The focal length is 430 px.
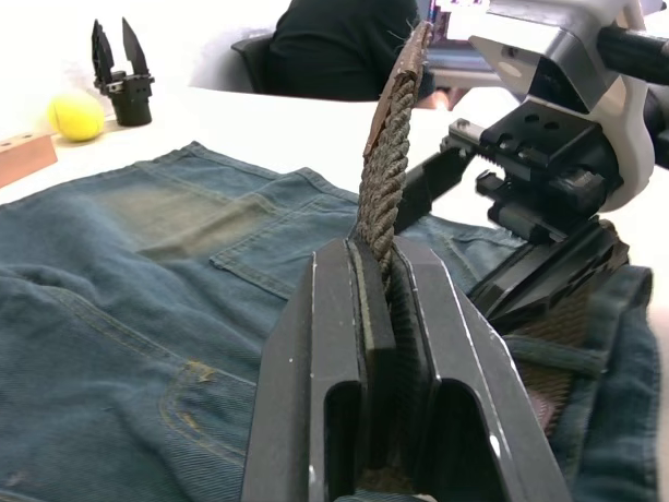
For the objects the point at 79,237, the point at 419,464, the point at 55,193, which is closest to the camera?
the point at 419,464

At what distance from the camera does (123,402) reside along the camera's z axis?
0.678ft

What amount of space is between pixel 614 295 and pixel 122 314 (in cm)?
29.1

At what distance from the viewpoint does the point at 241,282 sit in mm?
302

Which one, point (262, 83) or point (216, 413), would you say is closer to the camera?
point (216, 413)

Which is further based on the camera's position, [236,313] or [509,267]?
[236,313]

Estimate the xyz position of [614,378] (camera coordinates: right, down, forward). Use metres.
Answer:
(0.142, 0.065, 0.214)

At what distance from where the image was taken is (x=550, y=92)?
15.4cm

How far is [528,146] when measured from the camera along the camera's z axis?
172mm

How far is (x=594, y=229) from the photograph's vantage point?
183 millimetres

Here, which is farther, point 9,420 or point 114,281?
point 114,281

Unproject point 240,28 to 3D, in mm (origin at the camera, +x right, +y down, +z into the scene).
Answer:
(-218, -513, 984)

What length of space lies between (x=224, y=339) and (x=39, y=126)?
0.52m

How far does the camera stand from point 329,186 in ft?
1.45

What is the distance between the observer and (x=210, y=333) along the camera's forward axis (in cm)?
24.9

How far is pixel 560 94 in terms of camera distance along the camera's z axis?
0.494 feet

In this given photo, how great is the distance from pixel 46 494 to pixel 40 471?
1.2 centimetres

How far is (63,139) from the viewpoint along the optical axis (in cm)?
59.2

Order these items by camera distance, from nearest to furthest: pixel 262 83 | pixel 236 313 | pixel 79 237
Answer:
pixel 236 313 < pixel 79 237 < pixel 262 83

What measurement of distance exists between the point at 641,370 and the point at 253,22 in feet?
3.52

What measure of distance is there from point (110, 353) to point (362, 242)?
0.20m

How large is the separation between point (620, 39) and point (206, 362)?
223 mm

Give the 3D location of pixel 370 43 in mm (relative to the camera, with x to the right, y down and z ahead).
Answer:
(73, -426, 873)
